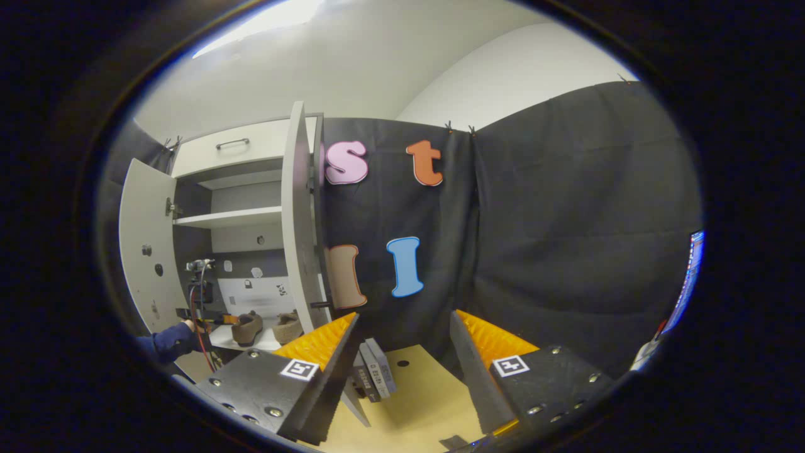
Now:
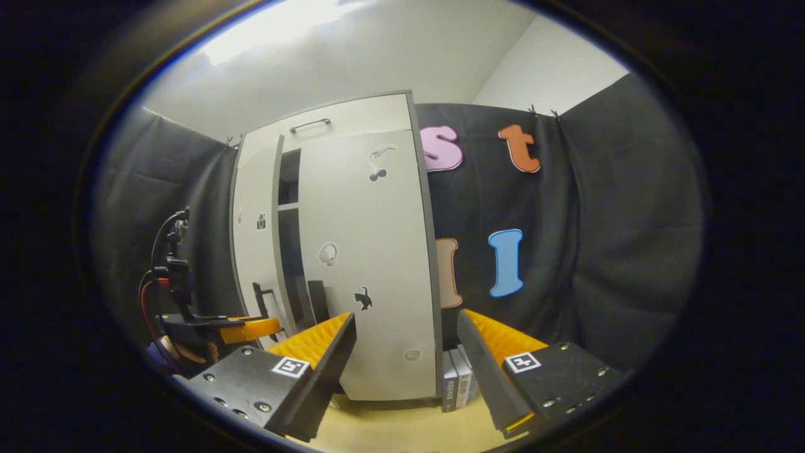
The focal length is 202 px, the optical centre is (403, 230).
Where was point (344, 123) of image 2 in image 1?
[260, 143]
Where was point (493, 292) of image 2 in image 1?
[395, 292]
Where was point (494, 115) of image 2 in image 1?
[409, 131]
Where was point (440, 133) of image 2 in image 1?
[351, 148]
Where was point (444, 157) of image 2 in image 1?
[351, 171]
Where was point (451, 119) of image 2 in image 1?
[365, 134]
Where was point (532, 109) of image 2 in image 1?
[448, 125]
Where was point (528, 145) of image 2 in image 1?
[434, 159]
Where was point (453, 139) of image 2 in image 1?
[361, 154]
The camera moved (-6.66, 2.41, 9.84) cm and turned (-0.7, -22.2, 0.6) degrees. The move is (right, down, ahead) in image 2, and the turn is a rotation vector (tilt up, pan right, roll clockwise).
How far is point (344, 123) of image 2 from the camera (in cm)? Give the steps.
Match in image 1: (260, 143)
Lens distortion: too large to triangulate
Depth ~ 41.4 cm
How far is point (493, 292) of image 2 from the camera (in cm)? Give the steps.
Match in image 1: (395, 292)
Lens distortion: too large to triangulate
Depth ~ 74.1 cm
